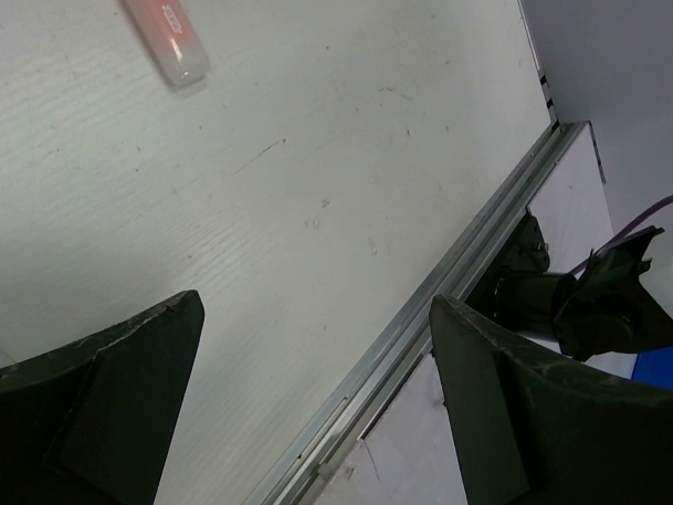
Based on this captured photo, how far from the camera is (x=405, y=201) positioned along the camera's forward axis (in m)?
0.334

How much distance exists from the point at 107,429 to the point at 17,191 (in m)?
0.136

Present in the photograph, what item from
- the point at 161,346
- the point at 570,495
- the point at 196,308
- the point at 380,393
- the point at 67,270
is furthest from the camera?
the point at 380,393

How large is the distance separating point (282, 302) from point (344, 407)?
0.094m

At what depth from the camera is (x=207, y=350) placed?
232 millimetres

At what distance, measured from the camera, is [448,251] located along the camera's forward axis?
1.224 feet

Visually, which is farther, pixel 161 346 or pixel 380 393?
pixel 380 393

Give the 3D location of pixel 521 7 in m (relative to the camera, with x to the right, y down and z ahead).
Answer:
(0.198, -0.264, 0.465)

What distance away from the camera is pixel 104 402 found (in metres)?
0.087

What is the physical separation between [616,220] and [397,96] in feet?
1.504

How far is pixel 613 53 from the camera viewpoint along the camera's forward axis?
48.1 cm

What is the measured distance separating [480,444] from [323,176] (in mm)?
208

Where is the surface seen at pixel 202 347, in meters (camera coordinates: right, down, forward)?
(-0.072, 0.051, 0.230)

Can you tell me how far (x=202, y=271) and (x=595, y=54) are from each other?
0.507m

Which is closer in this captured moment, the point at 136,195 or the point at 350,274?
the point at 136,195

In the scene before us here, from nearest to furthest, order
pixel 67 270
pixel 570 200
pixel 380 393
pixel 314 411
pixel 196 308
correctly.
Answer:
1. pixel 196 308
2. pixel 67 270
3. pixel 314 411
4. pixel 380 393
5. pixel 570 200

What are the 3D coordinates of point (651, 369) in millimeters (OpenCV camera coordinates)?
(502, 187, 691)

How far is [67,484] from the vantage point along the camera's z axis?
0.076 meters

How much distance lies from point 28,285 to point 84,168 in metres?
0.056

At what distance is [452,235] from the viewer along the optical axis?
375 millimetres

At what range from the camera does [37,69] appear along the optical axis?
17.9 centimetres

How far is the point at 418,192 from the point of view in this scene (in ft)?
1.127

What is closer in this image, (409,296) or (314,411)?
(314,411)
